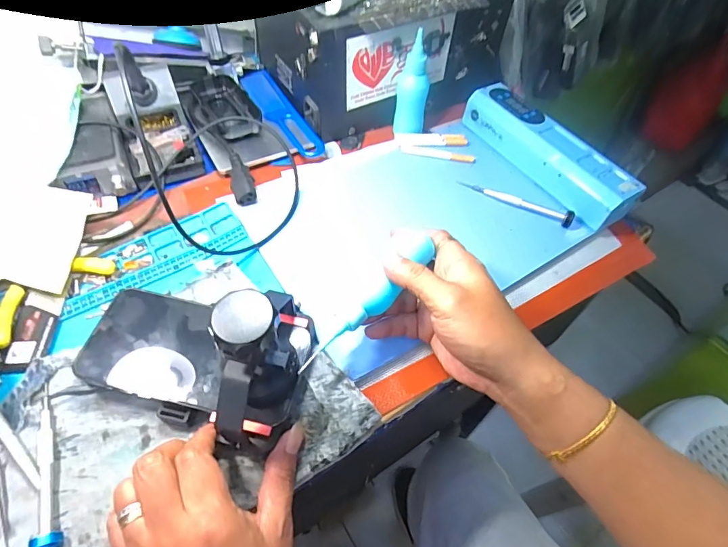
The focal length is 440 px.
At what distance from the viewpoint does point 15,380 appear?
0.34m

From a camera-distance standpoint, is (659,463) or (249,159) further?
(249,159)

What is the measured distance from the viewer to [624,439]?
0.947ft

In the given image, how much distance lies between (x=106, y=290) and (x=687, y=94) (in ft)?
5.06

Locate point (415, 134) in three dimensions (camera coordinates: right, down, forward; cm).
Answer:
(6.1, -16.3, 51.2)

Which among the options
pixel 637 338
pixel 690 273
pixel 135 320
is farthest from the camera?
pixel 637 338

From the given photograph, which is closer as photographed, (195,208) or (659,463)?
(659,463)

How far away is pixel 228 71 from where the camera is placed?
0.53m

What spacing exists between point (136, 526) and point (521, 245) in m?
0.38

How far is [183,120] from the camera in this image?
0.49 m

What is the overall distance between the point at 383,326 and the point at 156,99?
0.35m

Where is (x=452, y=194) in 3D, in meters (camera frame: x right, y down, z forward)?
(0.095, -0.084, 0.468)

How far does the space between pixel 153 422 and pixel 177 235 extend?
0.18 metres

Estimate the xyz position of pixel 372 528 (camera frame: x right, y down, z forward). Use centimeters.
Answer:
(1.9, 57.1, 97.9)

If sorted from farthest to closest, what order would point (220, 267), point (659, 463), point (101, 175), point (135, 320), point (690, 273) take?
point (690, 273) → point (101, 175) → point (220, 267) → point (135, 320) → point (659, 463)

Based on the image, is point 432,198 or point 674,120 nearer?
point 432,198

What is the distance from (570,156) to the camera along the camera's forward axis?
450 mm

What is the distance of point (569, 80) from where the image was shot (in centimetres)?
74.2

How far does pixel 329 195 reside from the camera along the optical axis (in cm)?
45.5

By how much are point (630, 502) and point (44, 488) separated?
388mm

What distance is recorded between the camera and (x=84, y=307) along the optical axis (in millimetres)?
371

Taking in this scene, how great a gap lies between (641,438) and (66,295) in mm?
455

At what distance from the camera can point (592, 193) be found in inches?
17.17
